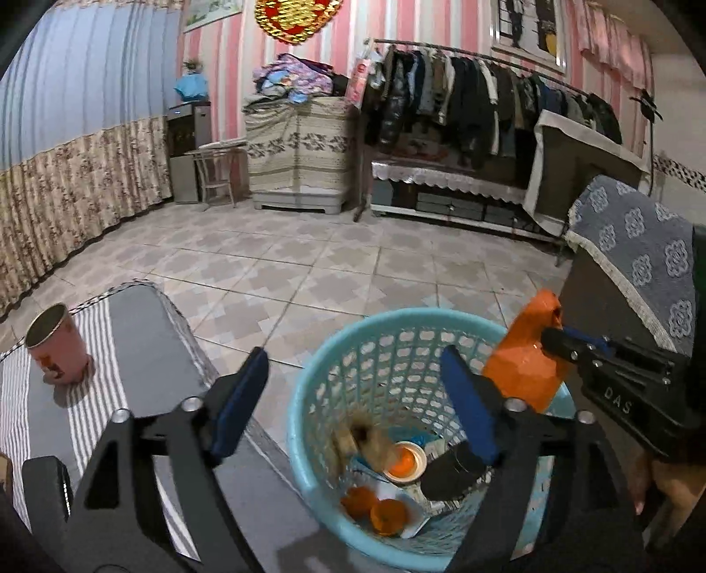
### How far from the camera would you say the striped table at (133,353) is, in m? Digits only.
0.22

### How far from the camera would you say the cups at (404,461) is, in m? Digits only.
0.30

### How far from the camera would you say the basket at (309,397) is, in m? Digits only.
0.19

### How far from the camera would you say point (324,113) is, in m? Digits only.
1.58

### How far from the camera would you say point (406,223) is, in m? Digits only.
1.91

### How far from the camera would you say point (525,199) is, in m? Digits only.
1.56

